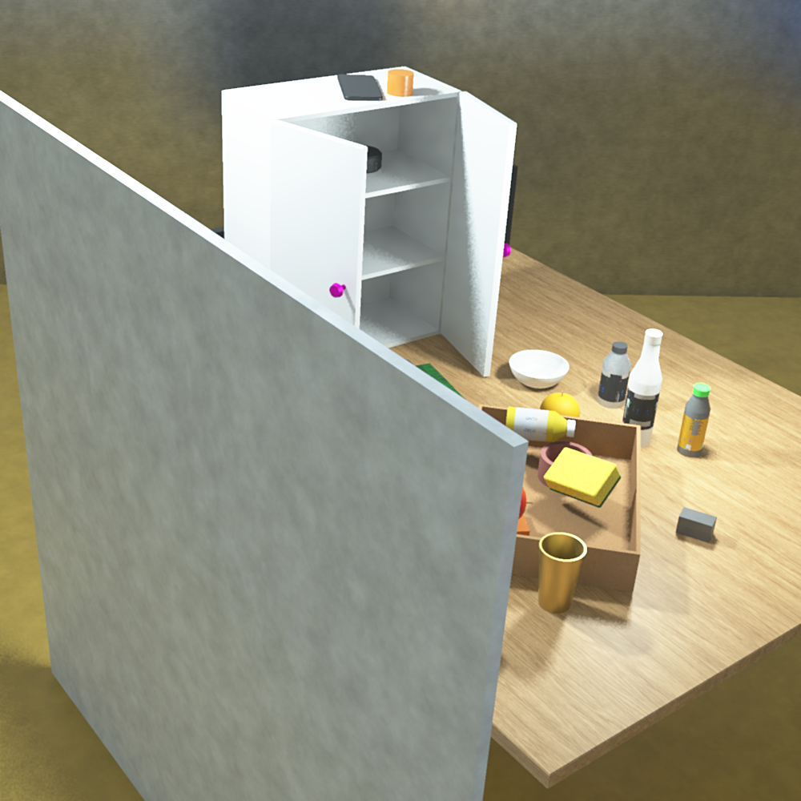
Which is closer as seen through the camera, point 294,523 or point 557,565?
point 294,523

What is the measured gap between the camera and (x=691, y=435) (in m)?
2.297

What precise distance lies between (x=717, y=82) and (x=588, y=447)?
2.641 metres

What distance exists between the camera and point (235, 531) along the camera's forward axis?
183.4 centimetres

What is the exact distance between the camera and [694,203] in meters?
4.710

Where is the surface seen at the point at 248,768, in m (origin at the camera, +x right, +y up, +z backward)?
(-0.254, -0.615, -2.047)

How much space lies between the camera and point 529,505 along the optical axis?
2.144 meters

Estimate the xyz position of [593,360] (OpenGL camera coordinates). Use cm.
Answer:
(41.6, 8.7, -264.2)

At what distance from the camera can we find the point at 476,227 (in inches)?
96.88

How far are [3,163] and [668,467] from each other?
133.6 cm

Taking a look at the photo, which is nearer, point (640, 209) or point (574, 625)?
point (574, 625)

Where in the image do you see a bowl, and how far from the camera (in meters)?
(538, 368), 2.573 meters

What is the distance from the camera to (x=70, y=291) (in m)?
2.107

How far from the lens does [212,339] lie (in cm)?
172.0

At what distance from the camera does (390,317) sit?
2.737 metres

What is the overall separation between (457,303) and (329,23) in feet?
6.656

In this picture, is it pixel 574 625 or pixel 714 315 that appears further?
pixel 714 315

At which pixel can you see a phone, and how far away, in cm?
[359, 87], 238.7 cm

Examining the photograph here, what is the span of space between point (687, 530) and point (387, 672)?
73.6 centimetres
